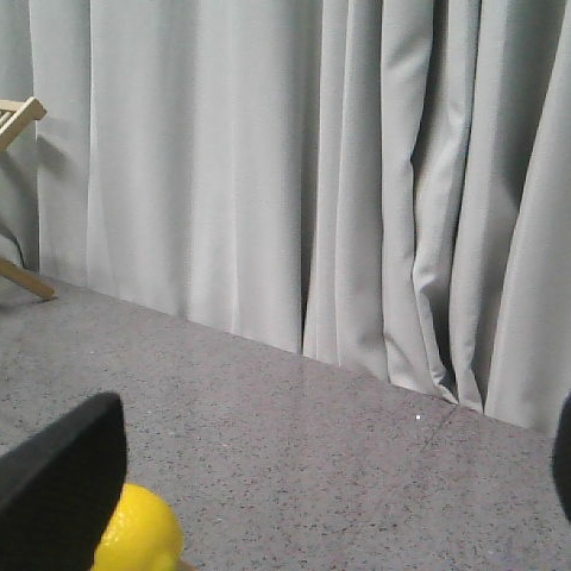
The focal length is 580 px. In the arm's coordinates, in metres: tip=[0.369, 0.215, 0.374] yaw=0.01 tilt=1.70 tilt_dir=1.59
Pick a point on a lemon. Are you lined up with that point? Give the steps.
Lemon: at (140, 540)
Going straight down, the gripper lands: below the picture
Error right in the picture ≈ -0.107 m
Error up in the picture ≈ 0.167 m
Picture right, in the arm's axes = (cos(yaw), sin(yaw)) = (cos(0.01), sin(0.01)) = (1.000, 0.010)
Picture up, in the arm's axes = (-sin(yaw), cos(yaw)) = (-0.010, 1.000)
Move = error right × picture right + error up × picture up = -0.107 × (1.000, 0.010) + 0.167 × (-0.010, 1.000) = (-0.109, 0.166) m
Goal = tip + move = (0.369, 0.215) + (-0.109, 0.166) = (0.260, 0.381) m
Length of the move = √((-0.109)² + 0.166²) = 0.199 m
Lined up (within 0.02 m)? 0.199 ≥ 0.02, so no
